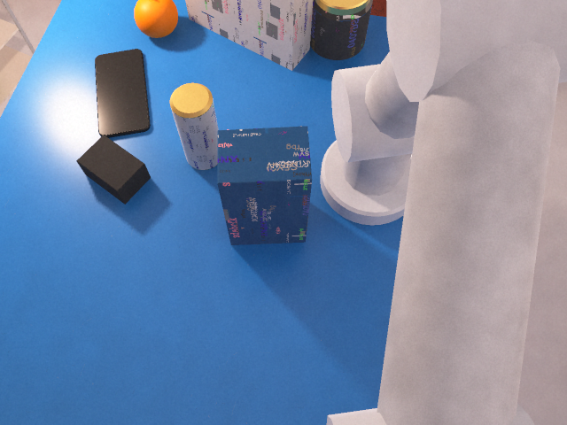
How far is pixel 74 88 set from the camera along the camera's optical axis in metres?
0.83

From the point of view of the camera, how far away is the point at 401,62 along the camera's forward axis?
376mm

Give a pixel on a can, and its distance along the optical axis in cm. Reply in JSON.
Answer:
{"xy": [196, 124], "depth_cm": 66.4}

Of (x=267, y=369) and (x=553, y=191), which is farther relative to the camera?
(x=553, y=191)

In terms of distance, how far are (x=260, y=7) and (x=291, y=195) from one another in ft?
1.06

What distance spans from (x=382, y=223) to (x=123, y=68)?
0.46 m

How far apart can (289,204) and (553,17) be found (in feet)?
1.16

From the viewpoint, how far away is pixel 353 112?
1.828ft

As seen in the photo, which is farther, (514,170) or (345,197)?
(345,197)

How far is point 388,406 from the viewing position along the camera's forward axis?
32.8cm

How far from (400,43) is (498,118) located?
0.314 feet

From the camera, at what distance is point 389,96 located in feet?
1.58

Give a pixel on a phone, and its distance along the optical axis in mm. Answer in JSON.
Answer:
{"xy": [121, 94], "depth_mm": 817}

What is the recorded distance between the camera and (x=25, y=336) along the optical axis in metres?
0.67

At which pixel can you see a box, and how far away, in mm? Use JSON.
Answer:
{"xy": [265, 184], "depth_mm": 572}

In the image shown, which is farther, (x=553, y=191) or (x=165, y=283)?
(x=553, y=191)

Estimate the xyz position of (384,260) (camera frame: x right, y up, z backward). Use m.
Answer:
(0.129, -0.062, -0.711)

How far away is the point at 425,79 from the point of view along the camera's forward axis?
33.7 centimetres

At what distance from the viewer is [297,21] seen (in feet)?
2.51

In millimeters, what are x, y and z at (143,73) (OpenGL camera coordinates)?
(-219, 218, -835)
